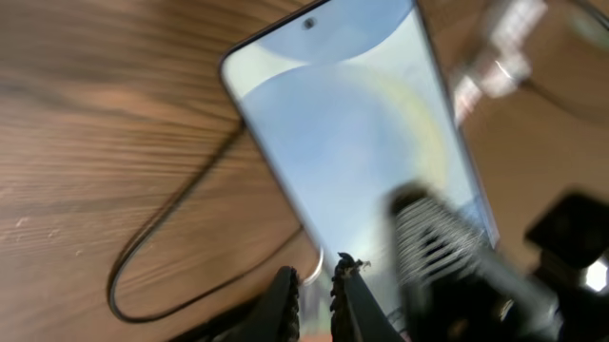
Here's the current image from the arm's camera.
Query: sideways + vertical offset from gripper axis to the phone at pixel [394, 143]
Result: It's 37 mm right and 27 mm up.
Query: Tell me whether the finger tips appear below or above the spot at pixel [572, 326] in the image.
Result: The finger tips appear above the spot at pixel [572, 326] in the image.
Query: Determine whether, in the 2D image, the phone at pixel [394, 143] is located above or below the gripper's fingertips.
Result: In the 2D image, the phone at pixel [394, 143] is above the gripper's fingertips.
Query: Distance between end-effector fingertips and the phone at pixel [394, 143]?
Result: About 65 mm from the phone at pixel [394, 143].
